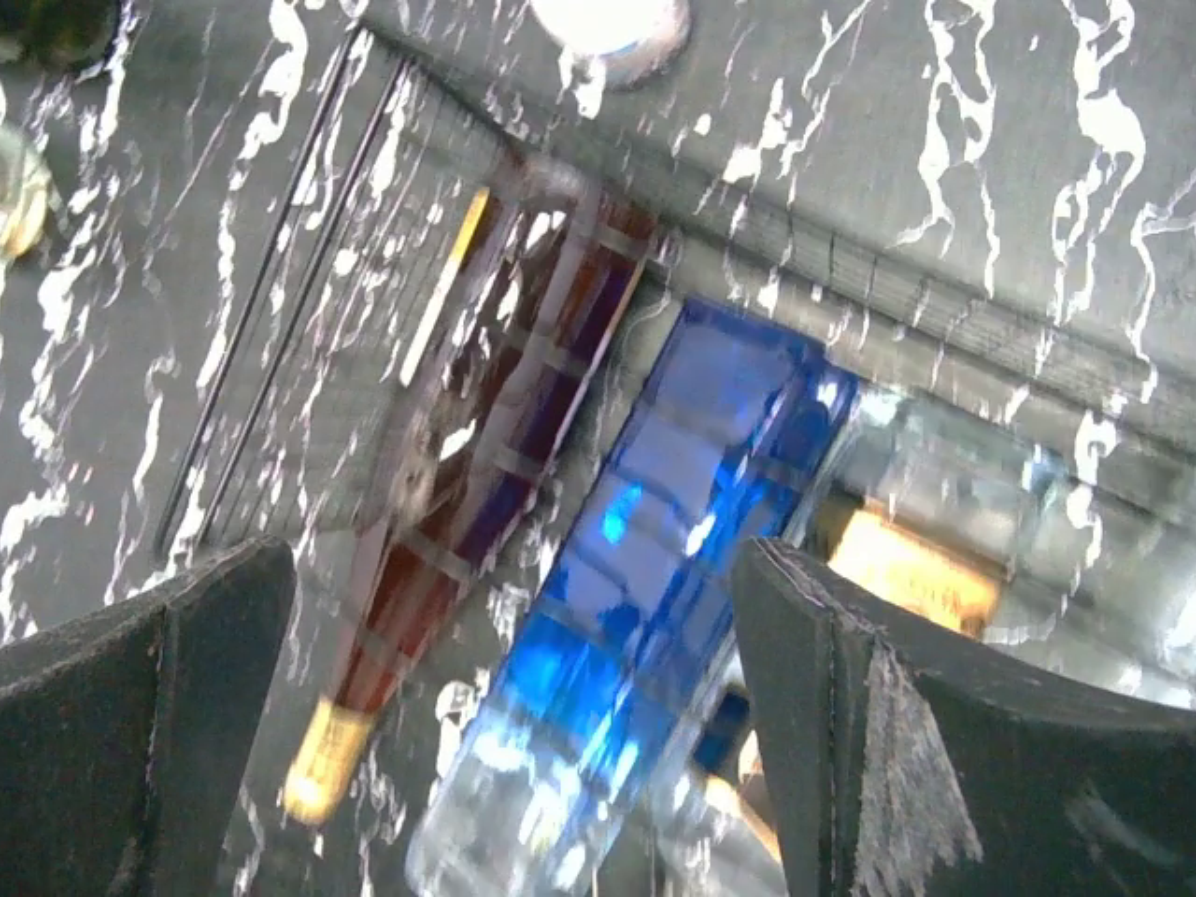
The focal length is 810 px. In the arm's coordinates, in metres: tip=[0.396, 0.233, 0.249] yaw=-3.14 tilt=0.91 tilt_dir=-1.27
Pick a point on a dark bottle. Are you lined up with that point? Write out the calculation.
Dark bottle: pixel (555, 238)
Going straight down, the gripper lands at: (683, 497)
Offset right in the image ≈ -0.047 m
Offset up in the image ≈ 0.098 m
Image right, in the arm's axes = (cos(yaw), sin(yaw)) = (cos(-3.14), sin(-3.14)) = (-1.000, -0.002)
Image up, in the arm's axes = (-sin(yaw), cos(yaw)) = (0.002, -1.000)
Move = offset right × image right + offset up × image up = -0.047 × (-1.000, -0.002) + 0.098 × (0.002, -1.000) = (0.047, -0.098) m
Target = tip + move = (0.396, 0.233) + (0.047, -0.098) = (0.443, 0.135) m
Distance to move = √(0.047² + (-0.098)²) = 0.109 m
Lined up (within 0.02 m)? 0.109 ≥ 0.02, so no
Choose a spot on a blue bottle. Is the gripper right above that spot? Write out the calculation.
Blue bottle: pixel (589, 720)
Going straight down, the gripper lands at: (683, 497)
Offset right in the image ≈ -0.038 m
Offset up in the image ≈ -0.089 m
Image right, in the arm's axes = (cos(yaw), sin(yaw)) = (cos(-3.14), sin(-3.14)) = (-1.000, -0.002)
Image up, in the arm's axes = (-sin(yaw), cos(yaw)) = (0.002, -1.000)
Move = offset right × image right + offset up × image up = -0.038 × (-1.000, -0.002) + (-0.089) × (0.002, -1.000) = (0.038, 0.089) m
Target = tip + move = (0.396, 0.233) + (0.038, 0.089) = (0.434, 0.322) m
Distance to move = √(0.038² + 0.089²) = 0.097 m
Lined up (within 0.02 m)? 0.097 ≥ 0.02, so no
